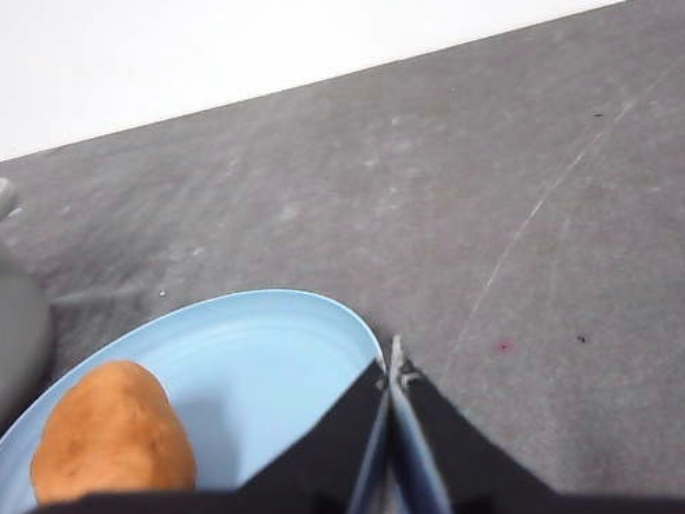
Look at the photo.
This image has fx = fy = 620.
Operator: From where this photo was taken, how far away is the spot at pixel 55,275? Use mm.
Robot: 530
Operator: Verify: the spot at pixel 36,246 has smaller depth from the camera than the spot at pixel 256,58. Return a boolean.
Robot: true
Operator: The spot at pixel 307,82 is further than the spot at pixel 514,151 by how much? Use mm.
Robot: 323
Operator: How far does the camera sit from the spot at pixel 123,170? Use mm.
Robot: 704
Operator: i need the depth for the spot at pixel 361,256
Use mm.
Robot: 408
